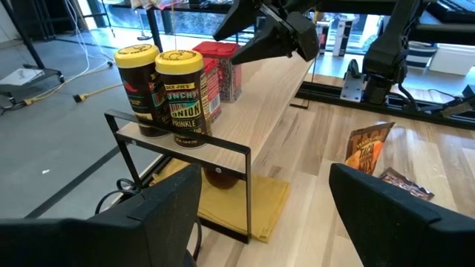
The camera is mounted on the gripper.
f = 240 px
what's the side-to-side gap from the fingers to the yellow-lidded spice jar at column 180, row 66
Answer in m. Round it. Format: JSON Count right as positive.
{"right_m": -0.07}
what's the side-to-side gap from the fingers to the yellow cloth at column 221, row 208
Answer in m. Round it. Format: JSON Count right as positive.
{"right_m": -0.04}
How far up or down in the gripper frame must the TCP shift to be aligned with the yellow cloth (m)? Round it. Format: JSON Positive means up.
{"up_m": -0.19}
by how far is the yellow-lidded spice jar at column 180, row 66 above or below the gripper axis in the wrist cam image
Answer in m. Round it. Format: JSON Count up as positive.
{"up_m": 0.04}
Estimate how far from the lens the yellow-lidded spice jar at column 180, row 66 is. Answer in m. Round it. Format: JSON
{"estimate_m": 0.24}
